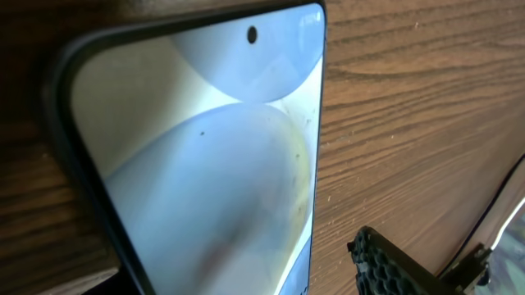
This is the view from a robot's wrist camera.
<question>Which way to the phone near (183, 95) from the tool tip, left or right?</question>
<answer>left</answer>
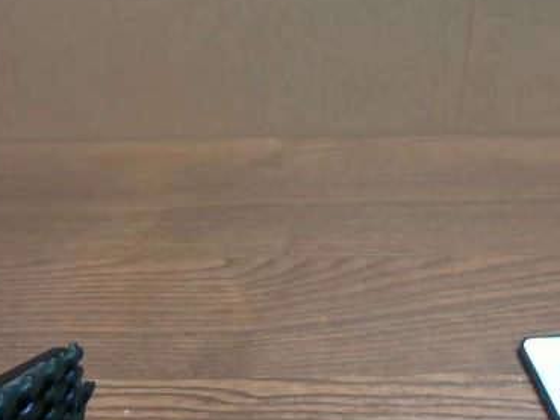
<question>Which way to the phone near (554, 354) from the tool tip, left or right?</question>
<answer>right</answer>
